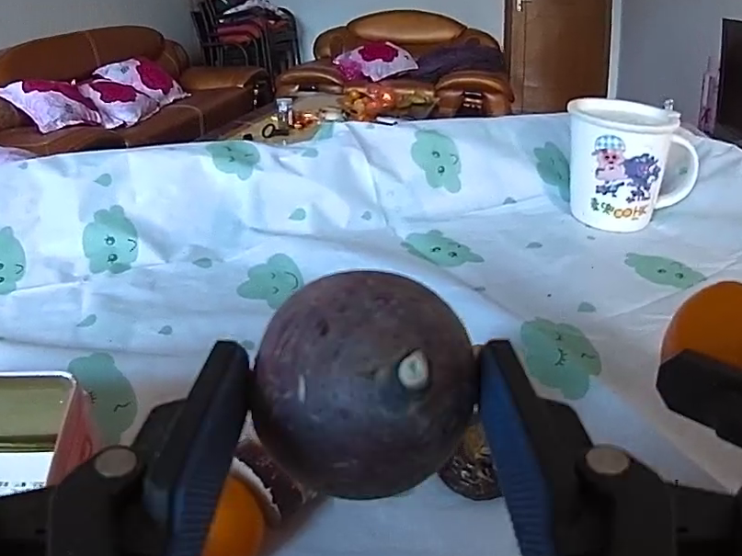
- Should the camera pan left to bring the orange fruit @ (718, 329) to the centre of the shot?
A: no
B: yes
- A
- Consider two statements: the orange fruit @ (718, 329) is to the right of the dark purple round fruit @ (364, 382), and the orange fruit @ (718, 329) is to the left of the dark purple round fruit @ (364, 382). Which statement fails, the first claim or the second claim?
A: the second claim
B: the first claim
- A
